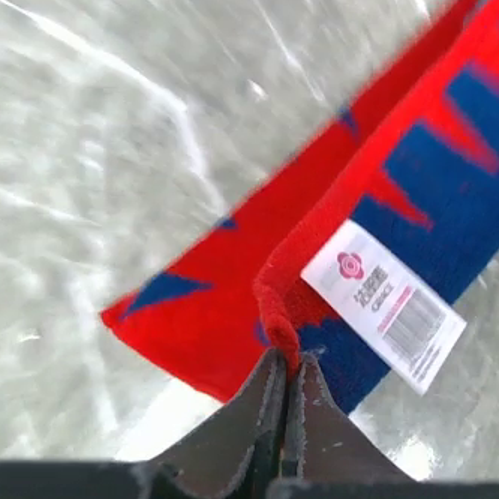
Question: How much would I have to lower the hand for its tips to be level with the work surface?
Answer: 16.5 cm.

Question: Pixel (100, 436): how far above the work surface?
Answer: 0.0 cm.

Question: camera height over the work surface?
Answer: 31.5 cm.

